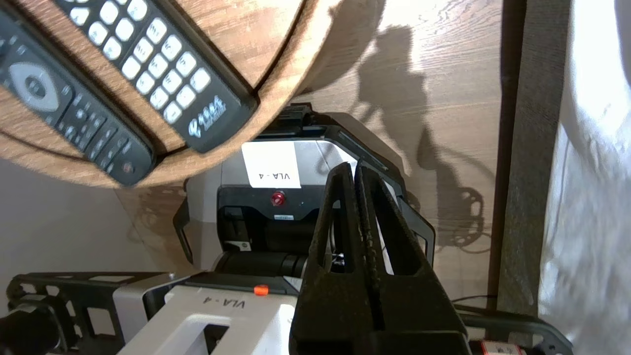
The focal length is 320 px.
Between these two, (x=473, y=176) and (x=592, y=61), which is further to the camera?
(x=473, y=176)

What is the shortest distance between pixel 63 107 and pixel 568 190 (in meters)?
0.532

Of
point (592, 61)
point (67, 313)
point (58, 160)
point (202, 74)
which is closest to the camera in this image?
point (202, 74)

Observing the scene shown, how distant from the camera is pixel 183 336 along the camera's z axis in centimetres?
39.4

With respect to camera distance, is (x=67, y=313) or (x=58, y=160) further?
(x=67, y=313)

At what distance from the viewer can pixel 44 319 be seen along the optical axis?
0.501m

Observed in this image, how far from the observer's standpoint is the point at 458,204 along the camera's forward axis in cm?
85.2

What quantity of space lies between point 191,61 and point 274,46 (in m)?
0.044

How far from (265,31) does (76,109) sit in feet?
0.429

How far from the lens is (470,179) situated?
0.812 metres

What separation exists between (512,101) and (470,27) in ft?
0.628

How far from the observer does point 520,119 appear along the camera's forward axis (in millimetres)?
584

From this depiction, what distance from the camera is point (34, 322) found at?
19.31 inches

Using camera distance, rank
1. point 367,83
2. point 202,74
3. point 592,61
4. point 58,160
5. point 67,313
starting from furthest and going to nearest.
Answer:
1. point 367,83
2. point 67,313
3. point 592,61
4. point 58,160
5. point 202,74

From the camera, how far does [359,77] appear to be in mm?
746

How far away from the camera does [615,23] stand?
34.4 cm

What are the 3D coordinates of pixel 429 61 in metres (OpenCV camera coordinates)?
(0.249, -0.260, 0.702)

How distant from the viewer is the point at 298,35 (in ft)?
0.539

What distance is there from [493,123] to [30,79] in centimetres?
80.1

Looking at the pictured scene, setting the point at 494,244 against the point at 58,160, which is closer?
the point at 58,160

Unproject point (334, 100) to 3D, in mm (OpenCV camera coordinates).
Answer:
(43, -193, 784)

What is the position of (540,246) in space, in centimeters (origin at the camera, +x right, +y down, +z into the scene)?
(36.4, 11.0, 51.4)

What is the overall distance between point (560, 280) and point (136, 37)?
576 mm
